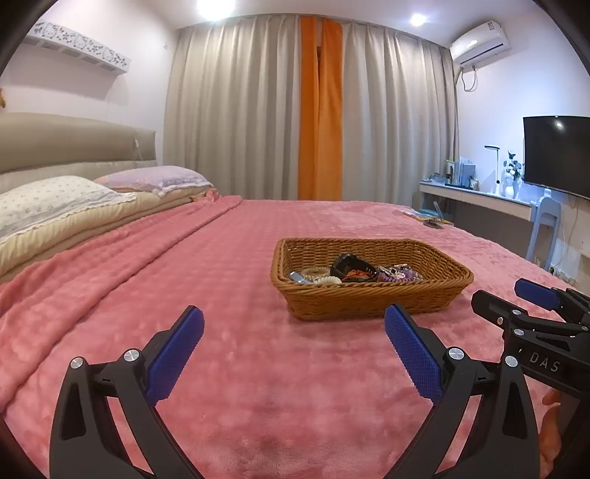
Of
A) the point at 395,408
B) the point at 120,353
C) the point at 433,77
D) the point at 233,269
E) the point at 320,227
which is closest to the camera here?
the point at 395,408

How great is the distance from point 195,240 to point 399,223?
2.520 ft

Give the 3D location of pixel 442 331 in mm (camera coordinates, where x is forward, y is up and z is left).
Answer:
(232, -112, -190)

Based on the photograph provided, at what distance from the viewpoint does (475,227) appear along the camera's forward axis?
1.677m

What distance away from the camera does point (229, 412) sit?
0.139m

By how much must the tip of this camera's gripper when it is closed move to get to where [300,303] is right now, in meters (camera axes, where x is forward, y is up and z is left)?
(0.124, -0.033, -0.006)

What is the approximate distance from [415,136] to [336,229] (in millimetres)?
1942

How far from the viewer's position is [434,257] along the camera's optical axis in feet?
1.147

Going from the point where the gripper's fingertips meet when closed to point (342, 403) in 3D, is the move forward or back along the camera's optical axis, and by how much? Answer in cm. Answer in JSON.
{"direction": "forward", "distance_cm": 2.2}

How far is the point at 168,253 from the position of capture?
48.0 cm

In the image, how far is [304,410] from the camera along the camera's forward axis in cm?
14.7

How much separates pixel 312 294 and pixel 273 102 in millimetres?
2119

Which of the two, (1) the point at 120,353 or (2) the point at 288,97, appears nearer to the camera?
(1) the point at 120,353

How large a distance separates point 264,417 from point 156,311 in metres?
0.212

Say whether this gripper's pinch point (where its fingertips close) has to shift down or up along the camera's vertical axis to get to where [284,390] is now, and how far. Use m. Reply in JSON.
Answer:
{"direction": "down", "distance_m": 0.093}

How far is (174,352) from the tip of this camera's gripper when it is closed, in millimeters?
74

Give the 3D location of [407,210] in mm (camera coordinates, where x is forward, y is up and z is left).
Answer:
(1251, 204, -684)

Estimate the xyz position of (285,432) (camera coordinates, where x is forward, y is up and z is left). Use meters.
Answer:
(0.125, -0.140, 0.007)

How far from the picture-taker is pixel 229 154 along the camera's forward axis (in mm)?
1960

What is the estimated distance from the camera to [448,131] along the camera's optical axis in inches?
74.04

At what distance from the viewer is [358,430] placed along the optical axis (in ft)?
0.407

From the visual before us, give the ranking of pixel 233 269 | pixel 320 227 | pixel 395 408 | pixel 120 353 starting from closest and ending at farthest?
pixel 395 408 → pixel 120 353 → pixel 233 269 → pixel 320 227

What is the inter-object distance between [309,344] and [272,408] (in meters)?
0.092

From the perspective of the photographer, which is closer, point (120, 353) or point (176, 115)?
point (120, 353)

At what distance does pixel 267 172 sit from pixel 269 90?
2.738 feet

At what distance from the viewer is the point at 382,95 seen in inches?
70.72

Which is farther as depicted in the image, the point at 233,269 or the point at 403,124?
the point at 403,124
